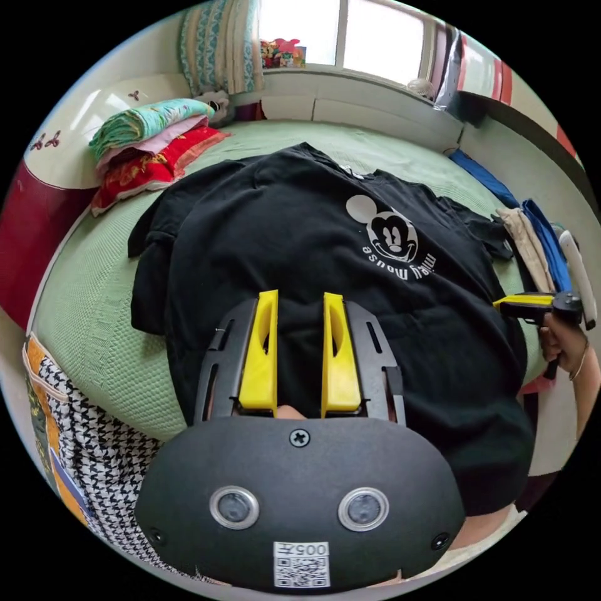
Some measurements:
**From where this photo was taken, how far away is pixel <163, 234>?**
16.8 cm

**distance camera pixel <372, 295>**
19.6 cm

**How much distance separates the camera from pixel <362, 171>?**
36.5 cm

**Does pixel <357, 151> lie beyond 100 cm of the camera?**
no

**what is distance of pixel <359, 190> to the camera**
24.3 cm

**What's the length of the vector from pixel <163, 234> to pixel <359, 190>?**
29.6 cm

